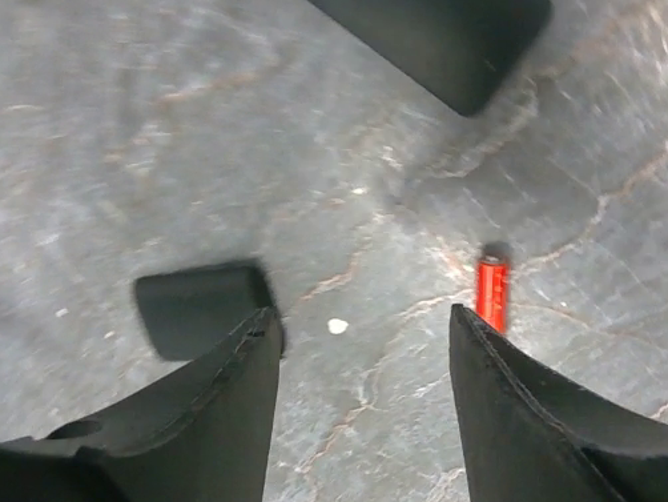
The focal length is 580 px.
how far the red-orange battery from gripper fingers 5.7 centimetres
